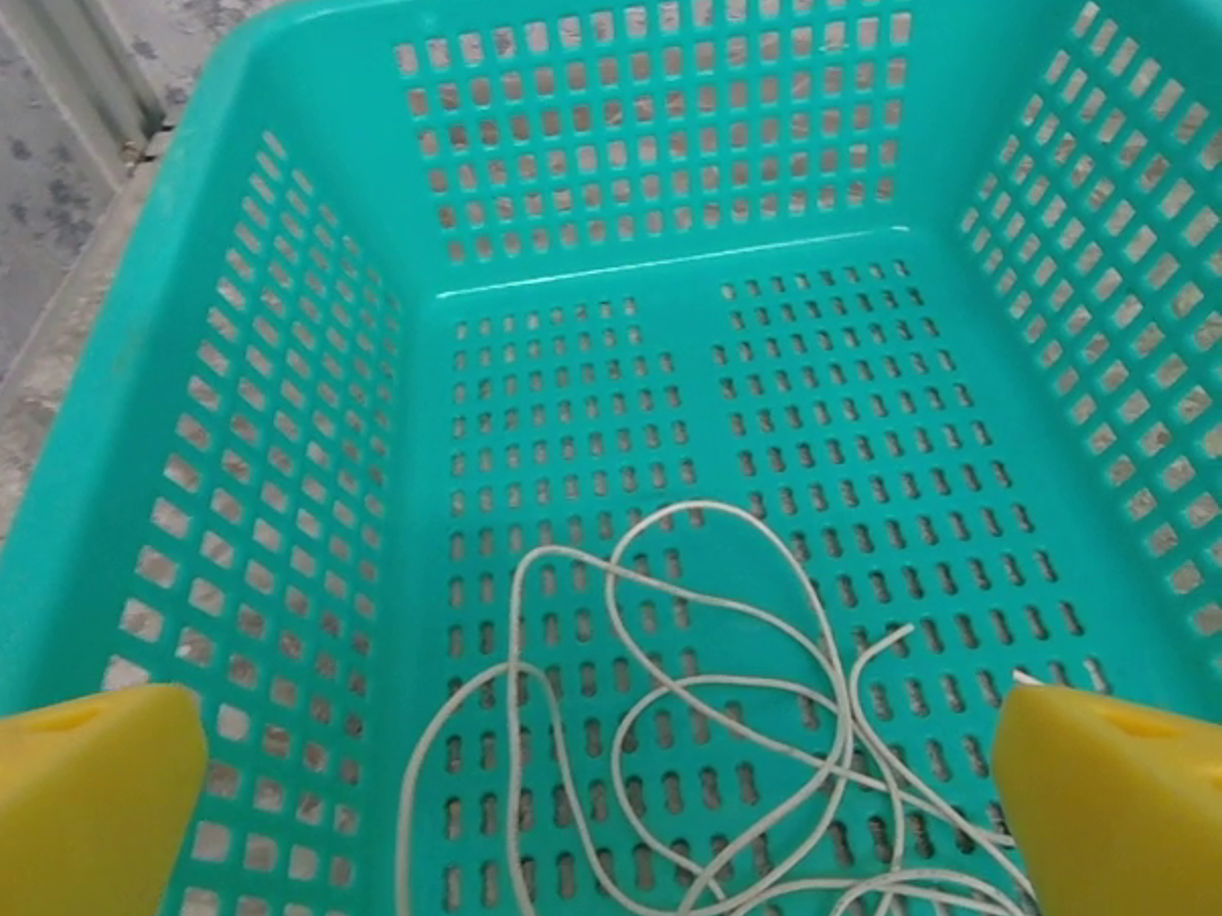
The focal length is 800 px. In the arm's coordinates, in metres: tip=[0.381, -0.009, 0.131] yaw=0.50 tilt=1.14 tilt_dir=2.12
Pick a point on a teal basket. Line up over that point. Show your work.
Teal basket: at (655, 108)
Where the gripper would land: (648, 898)
Offset right in the picture ≈ 0.017 m
Offset up in the picture ≈ 0.220 m
Picture right, in the arm's axes = (cos(yaw), sin(yaw)) = (cos(0.50), sin(0.50)) = (0.878, 0.479)
Picture up, in the arm's axes = (-sin(yaw), cos(yaw)) = (-0.479, 0.878)
Move = offset right × picture right + offset up × picture up = 0.017 × (0.878, 0.479) + 0.220 × (-0.479, 0.878) = (-0.090, 0.201) m
New position = tip + move = (0.381, -0.009) + (-0.090, 0.201) = (0.291, 0.192) m
Distance to move = √((-0.090)² + 0.201²) = 0.220 m
Lined up before moving (within 0.02 m)? 0.220 ≥ 0.02, so no
